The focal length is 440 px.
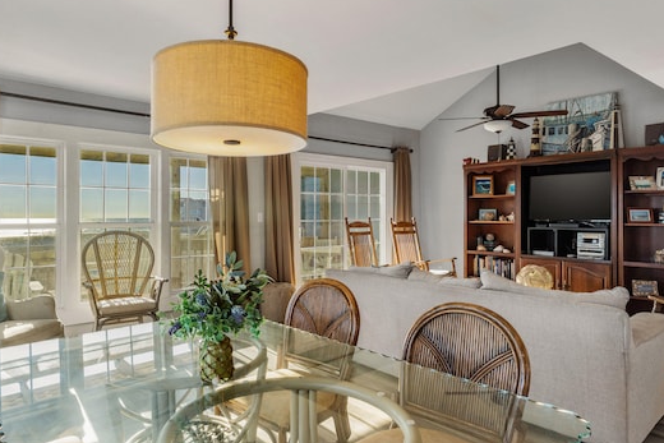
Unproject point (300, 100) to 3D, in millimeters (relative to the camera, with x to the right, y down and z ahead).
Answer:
(-92, -351, 1250)

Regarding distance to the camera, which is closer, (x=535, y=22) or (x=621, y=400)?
(x=621, y=400)

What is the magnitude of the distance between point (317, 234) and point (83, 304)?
9.63 ft

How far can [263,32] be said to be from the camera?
106 inches

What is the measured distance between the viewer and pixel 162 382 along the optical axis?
1.63 m

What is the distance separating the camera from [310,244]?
584cm

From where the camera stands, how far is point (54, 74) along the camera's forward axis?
3.43 meters

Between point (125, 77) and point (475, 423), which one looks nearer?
point (475, 423)

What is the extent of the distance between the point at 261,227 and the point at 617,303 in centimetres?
366

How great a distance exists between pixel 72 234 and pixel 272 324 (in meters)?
2.58

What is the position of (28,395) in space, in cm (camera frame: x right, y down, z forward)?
(-111, 63, 154)

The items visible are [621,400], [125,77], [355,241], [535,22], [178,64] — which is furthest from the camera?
[355,241]

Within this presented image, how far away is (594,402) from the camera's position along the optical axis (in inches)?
88.7

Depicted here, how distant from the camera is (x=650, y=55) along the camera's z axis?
3217 millimetres

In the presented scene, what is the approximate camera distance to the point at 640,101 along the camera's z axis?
16.6ft

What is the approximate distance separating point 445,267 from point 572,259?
6.23 feet

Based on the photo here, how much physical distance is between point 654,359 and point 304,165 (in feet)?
13.5

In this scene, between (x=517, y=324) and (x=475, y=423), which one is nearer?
(x=475, y=423)

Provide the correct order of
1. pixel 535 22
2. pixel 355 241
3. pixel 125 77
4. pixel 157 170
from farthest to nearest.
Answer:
1. pixel 355 241
2. pixel 157 170
3. pixel 125 77
4. pixel 535 22

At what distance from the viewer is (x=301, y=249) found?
5.72 meters

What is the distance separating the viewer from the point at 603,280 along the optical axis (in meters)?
5.00

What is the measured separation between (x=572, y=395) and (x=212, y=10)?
2.82 metres

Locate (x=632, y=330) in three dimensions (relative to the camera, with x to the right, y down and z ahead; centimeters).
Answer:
(154, 56, 234)
